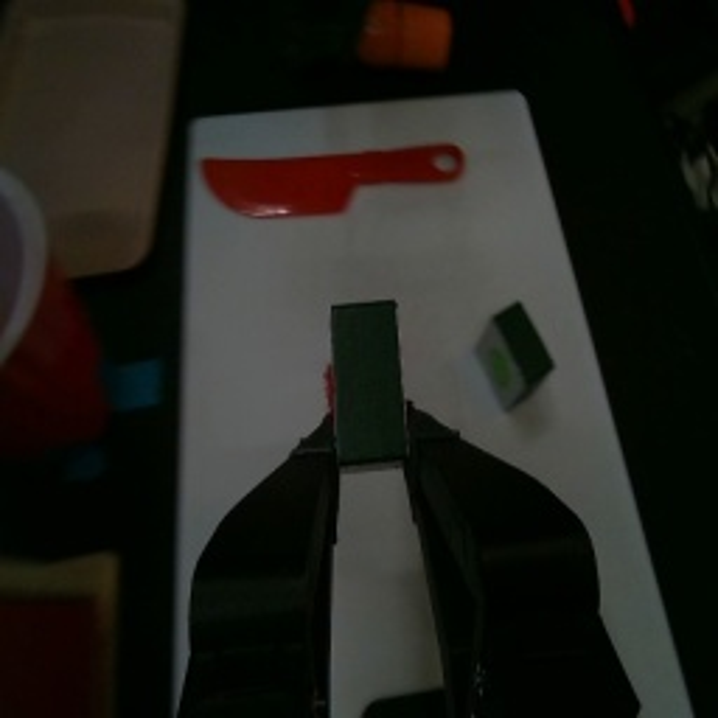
Locate any board and estimate the distance from the camera (metres). Answer: x=281, y=295, 0.298m
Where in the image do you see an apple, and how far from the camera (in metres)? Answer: I can't answer that: there isn't an apple in the photo.
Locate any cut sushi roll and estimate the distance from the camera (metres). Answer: I can't tell, because I don't see any cut sushi roll.
What's the depth to point x=200, y=436? Use metres. Answer: 0.272m
What's the camera depth reading for point x=136, y=138? Use metres. Answer: 0.328m
